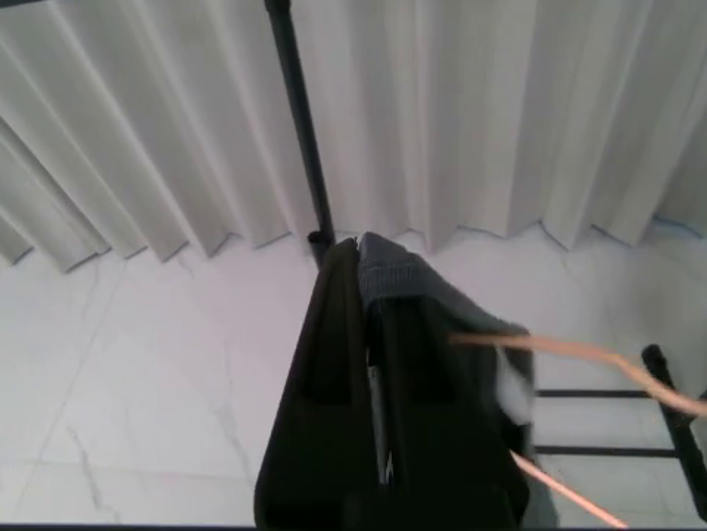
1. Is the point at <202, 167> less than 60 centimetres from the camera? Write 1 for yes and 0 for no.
0
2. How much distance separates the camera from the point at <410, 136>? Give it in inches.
50.6
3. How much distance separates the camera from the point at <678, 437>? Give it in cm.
112.0
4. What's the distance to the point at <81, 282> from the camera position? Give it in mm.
1662
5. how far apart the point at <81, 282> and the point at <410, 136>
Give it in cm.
126.4
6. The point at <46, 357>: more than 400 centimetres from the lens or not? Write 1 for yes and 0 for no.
0
